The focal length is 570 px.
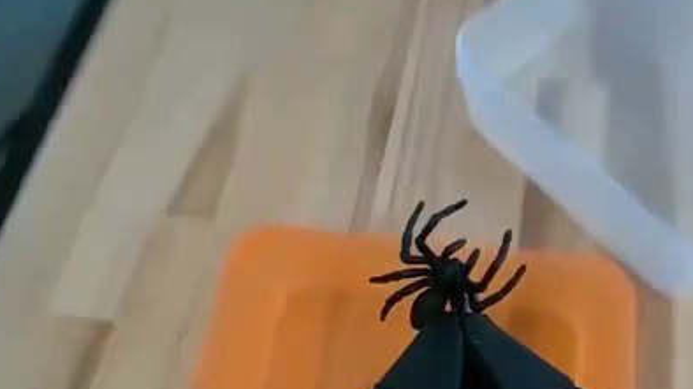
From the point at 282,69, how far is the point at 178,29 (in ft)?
0.292

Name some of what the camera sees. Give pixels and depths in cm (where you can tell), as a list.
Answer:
- small black spider decoration (442, 268)
- orange bin (292, 345): 31.4 cm

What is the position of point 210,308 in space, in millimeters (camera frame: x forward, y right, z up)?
(333, -77, -66)

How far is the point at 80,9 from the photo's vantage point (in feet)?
1.497

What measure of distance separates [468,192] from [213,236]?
156mm

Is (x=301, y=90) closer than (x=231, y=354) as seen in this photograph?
No

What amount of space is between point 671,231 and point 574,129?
0.381 ft

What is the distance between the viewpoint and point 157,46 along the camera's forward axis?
428 mm

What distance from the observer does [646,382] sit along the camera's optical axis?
27.4 centimetres

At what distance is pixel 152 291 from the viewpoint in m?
0.343

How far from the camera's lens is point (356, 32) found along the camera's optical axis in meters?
0.406

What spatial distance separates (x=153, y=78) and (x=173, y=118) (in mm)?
39

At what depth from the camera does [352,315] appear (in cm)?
31.6

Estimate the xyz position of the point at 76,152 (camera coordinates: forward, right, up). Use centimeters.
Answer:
(39.8, -17.6, 2.7)

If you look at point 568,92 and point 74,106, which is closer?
point 568,92

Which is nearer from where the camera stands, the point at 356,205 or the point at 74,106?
the point at 356,205

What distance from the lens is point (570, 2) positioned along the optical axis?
353 mm

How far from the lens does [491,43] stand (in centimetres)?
33.2
